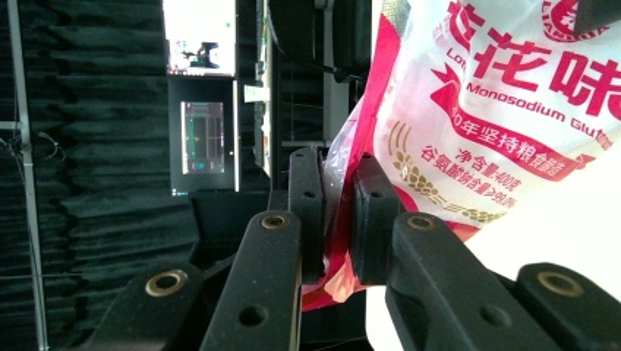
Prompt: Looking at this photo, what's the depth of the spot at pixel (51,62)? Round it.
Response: 2.0 meters

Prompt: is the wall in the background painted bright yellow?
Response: no, it's dark

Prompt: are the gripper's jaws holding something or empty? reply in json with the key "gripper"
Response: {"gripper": "holding something"}

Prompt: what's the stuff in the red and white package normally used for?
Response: it's normally used to season food and give it a more savory taste.

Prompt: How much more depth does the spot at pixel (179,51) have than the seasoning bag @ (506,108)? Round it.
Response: 1.5 meters

